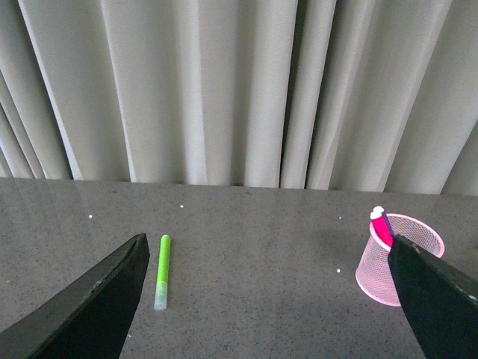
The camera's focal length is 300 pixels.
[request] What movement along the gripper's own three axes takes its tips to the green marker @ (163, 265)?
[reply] 121 mm left, then 256 mm down, then 244 mm forward.
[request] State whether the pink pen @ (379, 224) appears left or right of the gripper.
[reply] Right.
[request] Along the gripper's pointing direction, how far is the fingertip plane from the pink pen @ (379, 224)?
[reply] 242 mm.
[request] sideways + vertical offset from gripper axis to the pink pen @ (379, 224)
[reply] 181 mm right, then 178 mm down.
